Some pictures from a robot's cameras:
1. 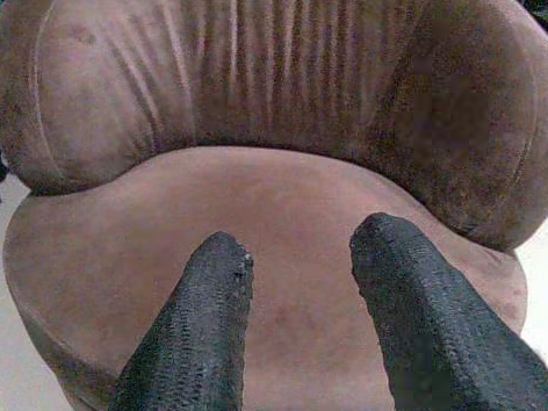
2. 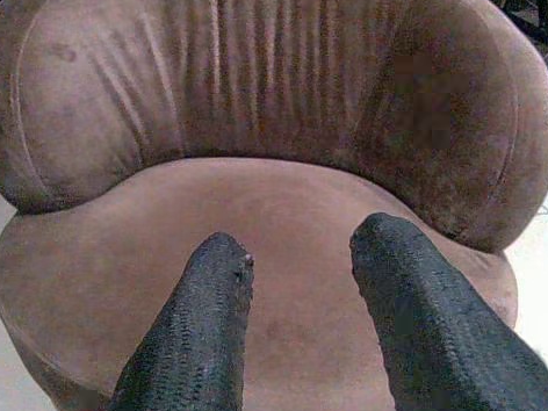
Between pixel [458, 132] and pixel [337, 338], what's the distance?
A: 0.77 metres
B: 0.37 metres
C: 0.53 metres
B: 0.37 metres
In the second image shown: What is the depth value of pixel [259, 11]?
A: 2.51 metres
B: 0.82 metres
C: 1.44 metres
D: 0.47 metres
B: 0.82 metres
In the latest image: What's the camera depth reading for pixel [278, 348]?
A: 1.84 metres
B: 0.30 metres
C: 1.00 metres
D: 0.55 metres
D: 0.55 metres
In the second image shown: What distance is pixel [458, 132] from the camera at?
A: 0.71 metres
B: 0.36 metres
A: 0.71 metres
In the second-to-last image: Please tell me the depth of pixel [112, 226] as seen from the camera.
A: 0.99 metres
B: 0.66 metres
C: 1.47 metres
B: 0.66 metres
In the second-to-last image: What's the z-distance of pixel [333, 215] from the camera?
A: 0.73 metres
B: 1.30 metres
A: 0.73 metres
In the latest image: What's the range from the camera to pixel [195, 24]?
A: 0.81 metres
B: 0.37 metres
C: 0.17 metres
A: 0.81 metres
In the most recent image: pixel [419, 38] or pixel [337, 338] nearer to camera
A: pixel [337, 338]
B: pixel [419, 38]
A: pixel [337, 338]
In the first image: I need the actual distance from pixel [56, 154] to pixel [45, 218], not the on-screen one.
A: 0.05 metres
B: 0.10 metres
B: 0.10 metres
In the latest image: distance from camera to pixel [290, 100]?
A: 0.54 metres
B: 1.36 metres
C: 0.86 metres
C: 0.86 metres
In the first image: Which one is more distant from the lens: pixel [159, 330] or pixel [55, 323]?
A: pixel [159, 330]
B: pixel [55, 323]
B: pixel [55, 323]
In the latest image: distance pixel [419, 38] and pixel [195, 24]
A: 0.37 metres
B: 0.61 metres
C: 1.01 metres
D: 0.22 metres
A: 0.37 metres
